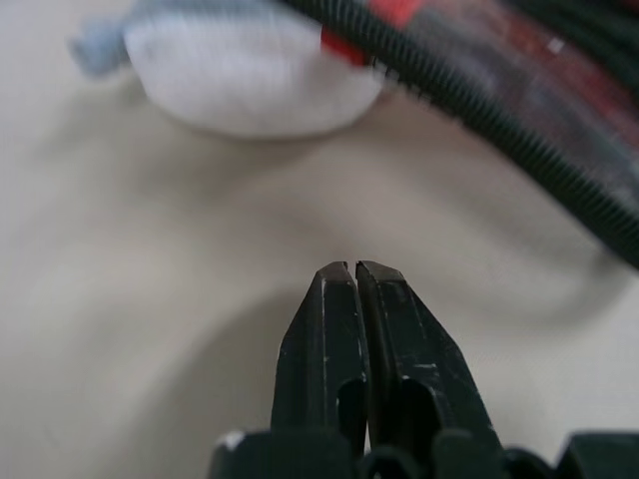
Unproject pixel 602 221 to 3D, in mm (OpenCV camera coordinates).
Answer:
(59, -4, 81)

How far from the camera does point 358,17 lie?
7.4 centimetres

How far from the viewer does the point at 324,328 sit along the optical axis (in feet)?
0.22

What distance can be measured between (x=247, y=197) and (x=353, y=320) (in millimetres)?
74

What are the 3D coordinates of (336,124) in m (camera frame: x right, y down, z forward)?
(0.006, -0.042, 0.142)

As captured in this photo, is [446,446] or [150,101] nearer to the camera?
[446,446]

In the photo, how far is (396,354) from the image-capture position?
0.06m

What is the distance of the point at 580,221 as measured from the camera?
0.08m

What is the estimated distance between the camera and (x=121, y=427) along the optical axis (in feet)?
0.30

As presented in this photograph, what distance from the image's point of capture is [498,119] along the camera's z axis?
0.08m

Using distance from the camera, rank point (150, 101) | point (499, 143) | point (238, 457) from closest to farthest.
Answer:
point (238, 457) < point (499, 143) < point (150, 101)

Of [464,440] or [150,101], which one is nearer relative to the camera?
[464,440]

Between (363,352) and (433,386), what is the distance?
0.038 feet

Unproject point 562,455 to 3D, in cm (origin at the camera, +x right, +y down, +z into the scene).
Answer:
(3.4, 3.0, 5.5)

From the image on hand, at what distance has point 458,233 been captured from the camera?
0.13m

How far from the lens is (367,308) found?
0.07 m

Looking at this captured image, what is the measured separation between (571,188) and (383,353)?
5.3cm

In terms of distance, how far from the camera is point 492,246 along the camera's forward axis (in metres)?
0.12

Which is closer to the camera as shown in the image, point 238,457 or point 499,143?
point 238,457

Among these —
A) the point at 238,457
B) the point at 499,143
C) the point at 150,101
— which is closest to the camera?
the point at 238,457

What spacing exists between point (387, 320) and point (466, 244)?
6.7cm
